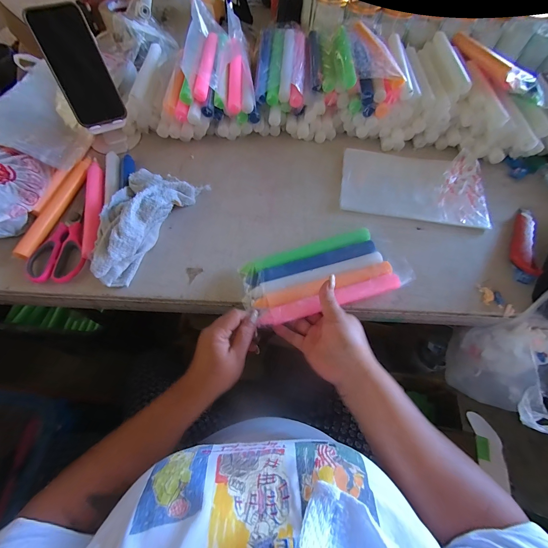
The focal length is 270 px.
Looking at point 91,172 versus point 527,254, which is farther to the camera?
point 91,172

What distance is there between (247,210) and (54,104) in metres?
0.439

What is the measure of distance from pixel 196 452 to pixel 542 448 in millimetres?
1333

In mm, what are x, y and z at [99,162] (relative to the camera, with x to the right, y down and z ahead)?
(-323, -206, 500)

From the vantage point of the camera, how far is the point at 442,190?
19.58 inches

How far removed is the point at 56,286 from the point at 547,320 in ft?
2.359

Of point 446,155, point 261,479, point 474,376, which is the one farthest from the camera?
point 446,155

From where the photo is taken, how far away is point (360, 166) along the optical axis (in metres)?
0.520

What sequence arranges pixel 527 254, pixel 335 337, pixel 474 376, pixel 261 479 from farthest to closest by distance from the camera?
pixel 474 376 → pixel 527 254 → pixel 335 337 → pixel 261 479

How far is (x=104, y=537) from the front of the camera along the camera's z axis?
20.1 cm

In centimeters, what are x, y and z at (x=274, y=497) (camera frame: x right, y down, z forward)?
(0.0, 17.2, 20.7)

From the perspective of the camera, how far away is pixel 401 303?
0.398m

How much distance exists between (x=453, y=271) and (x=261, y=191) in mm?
344

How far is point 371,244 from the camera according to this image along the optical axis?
0.422 meters

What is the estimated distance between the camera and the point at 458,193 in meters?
0.493

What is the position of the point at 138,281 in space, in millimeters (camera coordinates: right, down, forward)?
(-202, 11, 404)

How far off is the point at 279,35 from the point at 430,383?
105.4 centimetres

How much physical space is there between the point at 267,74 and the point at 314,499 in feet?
2.144

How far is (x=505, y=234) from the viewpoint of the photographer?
472 millimetres

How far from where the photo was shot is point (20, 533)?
0.784 feet

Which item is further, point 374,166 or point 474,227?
point 374,166

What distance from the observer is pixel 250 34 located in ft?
2.570

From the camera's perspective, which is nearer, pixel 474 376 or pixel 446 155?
pixel 474 376
